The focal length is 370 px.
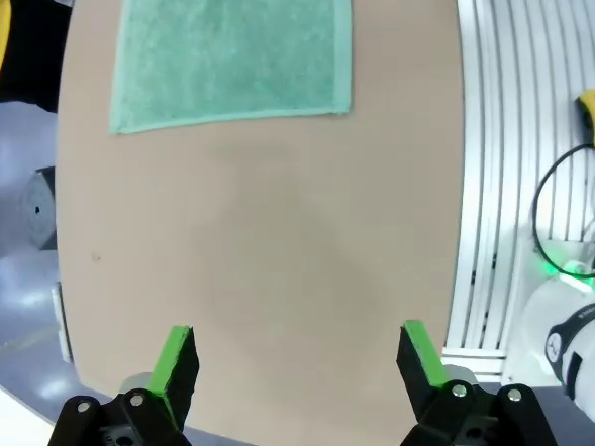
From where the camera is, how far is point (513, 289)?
1.563 ft

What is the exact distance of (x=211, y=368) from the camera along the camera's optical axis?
1.536ft

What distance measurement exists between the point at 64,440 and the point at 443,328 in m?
0.390

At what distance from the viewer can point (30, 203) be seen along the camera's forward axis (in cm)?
117.7

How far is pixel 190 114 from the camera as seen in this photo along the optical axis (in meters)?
0.434

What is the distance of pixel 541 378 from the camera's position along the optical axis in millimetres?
459

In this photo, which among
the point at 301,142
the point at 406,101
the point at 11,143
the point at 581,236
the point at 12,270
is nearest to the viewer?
the point at 406,101

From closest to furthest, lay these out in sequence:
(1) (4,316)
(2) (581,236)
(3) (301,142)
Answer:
(3) (301,142)
(2) (581,236)
(1) (4,316)

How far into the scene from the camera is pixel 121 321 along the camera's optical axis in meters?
0.505

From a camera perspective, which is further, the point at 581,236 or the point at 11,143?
the point at 11,143

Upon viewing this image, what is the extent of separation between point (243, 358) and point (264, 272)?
12.3 centimetres

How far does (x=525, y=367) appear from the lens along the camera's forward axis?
1.536ft

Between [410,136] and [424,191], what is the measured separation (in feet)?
0.196

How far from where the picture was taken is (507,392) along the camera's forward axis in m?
0.089

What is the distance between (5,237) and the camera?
183.9cm

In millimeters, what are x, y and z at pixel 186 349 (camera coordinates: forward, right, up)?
(125, -41, -46)

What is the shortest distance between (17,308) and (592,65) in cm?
289.1

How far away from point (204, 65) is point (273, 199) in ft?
0.635

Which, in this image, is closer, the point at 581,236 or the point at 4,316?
the point at 581,236

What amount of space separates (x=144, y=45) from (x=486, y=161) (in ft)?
1.675

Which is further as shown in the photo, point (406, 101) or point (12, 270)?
point (12, 270)

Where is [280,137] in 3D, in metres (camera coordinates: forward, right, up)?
(0.407, -0.019, 0.097)

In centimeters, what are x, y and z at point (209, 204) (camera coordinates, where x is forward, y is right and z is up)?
(44.0, -10.7, 2.3)
